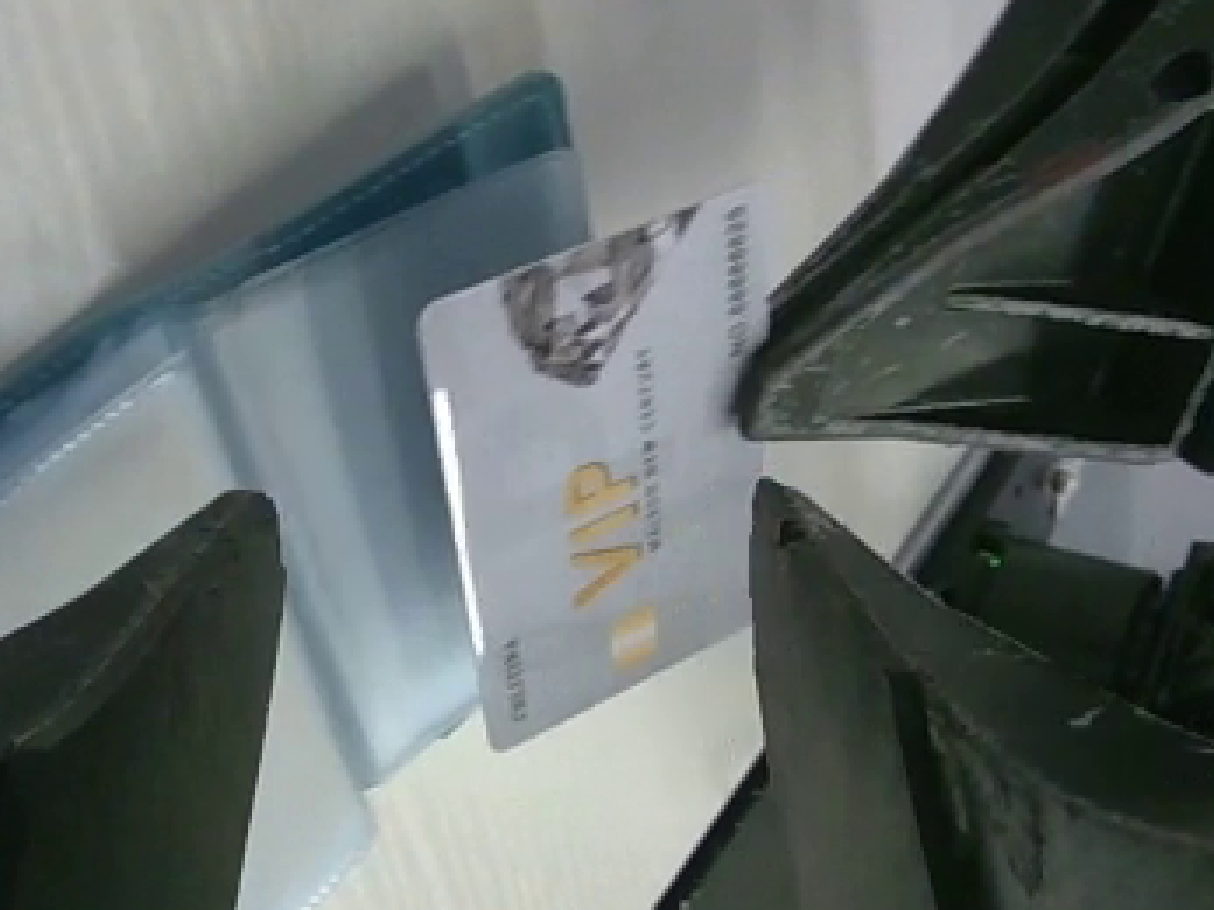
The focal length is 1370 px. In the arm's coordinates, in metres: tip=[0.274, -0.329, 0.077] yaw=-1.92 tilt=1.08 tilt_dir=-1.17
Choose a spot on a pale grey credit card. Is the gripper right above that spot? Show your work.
Pale grey credit card: pixel (603, 470)
Spot straight below the gripper: (190, 442)
Offset right in the picture ≈ 0.046 m
Offset up in the picture ≈ -0.010 m
Picture right, in the arm's axes = (cos(yaw), sin(yaw)) = (cos(-1.92), sin(-1.92)) = (-0.342, -0.940)
Picture up, in the arm's axes = (-sin(yaw), cos(yaw)) = (0.940, -0.342)
Move = offset right · picture right + offset up · picture up = 0.046 · (-0.342, -0.940) + (-0.010) · (0.940, -0.342) = (-0.025, -0.040) m
Target = tip + move = (0.274, -0.329) + (-0.025, -0.040) = (0.249, -0.369) m
Length of the move = √((-0.025)² + (-0.040)²) = 0.047 m
Lined up (within 0.02 m)? 0.047 ≥ 0.02, so no
